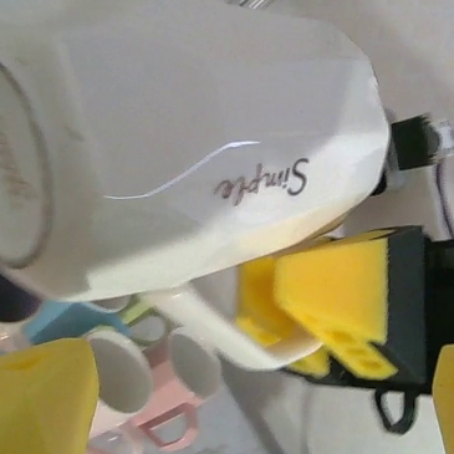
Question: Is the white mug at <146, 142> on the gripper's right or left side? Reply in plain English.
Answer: For alignment with the white mug at <146, 142>, the direction of travel is left.

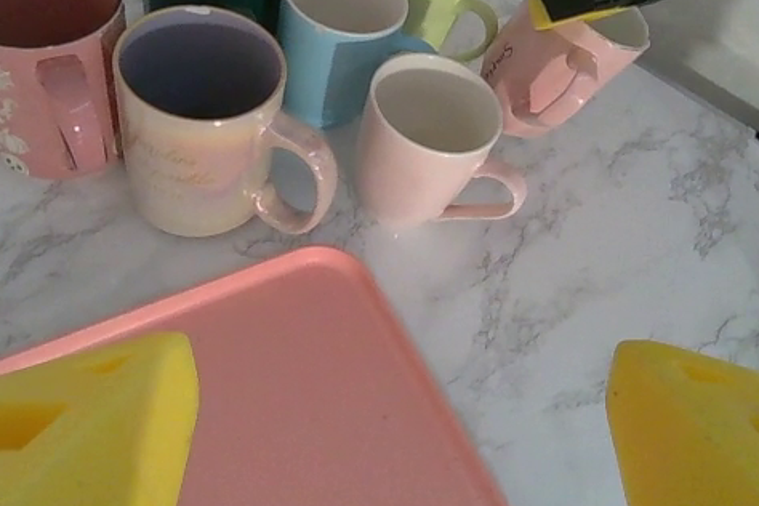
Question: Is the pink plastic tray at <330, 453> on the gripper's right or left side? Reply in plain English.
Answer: For alignment with the pink plastic tray at <330, 453>, the direction of travel is left.

